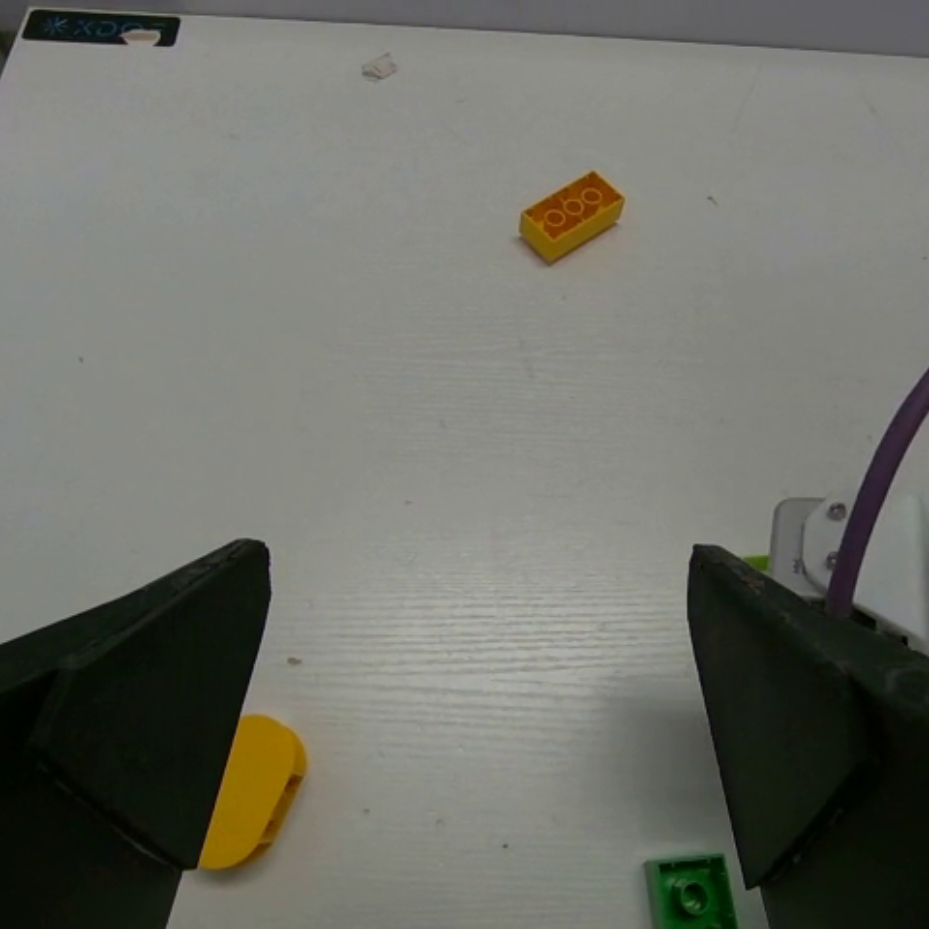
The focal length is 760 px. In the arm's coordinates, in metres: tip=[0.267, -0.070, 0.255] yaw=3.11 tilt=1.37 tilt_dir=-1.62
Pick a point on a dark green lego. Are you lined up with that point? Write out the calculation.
Dark green lego: at (691, 891)
Spot straight below the gripper: (443, 743)
Gap right in the picture ≈ 0.112 m
Gap up in the picture ≈ -0.063 m
Picture right, in the arm's axes = (cos(yaw), sin(yaw)) = (cos(3.11), sin(3.11)) = (-1.000, 0.032)
Picture up, in the arm's axes = (-sin(yaw), cos(yaw)) = (-0.032, -1.000)
Move = gap right · picture right + gap up · picture up = 0.112 · (-1.000, 0.032) + (-0.063) · (-0.032, -1.000) = (-0.110, 0.067) m
Goal = tip + move = (0.267, -0.070) + (-0.110, 0.067) = (0.157, -0.003) m
Distance to move = √((-0.110)² + 0.067²) = 0.129 m
Lined up (within 0.02 m)? 0.129 ≥ 0.02, so no
